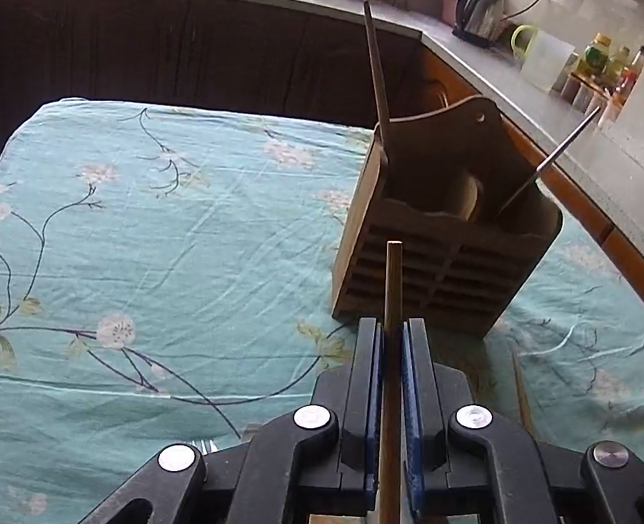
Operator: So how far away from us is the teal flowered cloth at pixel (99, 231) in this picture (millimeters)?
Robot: 369
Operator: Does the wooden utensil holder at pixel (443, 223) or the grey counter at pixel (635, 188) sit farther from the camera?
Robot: grey counter
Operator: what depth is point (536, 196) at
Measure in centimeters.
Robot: 33.7
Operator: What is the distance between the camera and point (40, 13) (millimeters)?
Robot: 947
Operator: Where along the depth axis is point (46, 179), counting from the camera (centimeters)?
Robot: 39.8
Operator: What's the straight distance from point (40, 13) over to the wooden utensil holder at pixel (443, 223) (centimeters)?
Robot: 130.1
